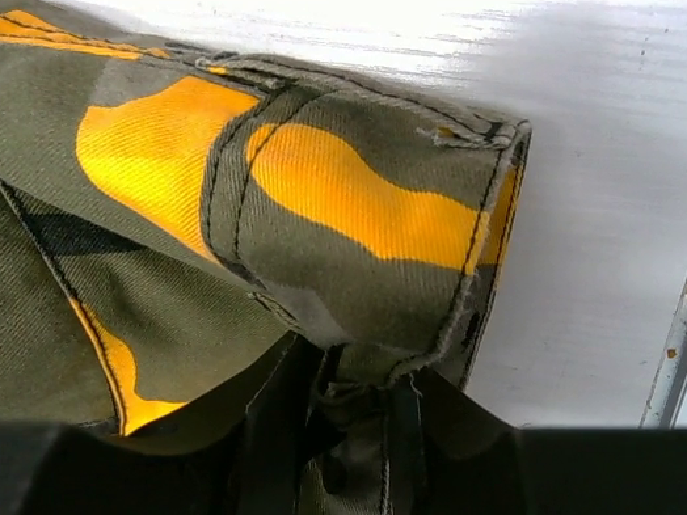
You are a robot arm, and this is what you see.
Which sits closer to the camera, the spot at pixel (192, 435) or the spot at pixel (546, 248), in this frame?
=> the spot at pixel (192, 435)
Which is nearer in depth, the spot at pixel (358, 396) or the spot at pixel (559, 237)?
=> the spot at pixel (358, 396)
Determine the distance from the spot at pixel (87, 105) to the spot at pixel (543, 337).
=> ~4.7 inches
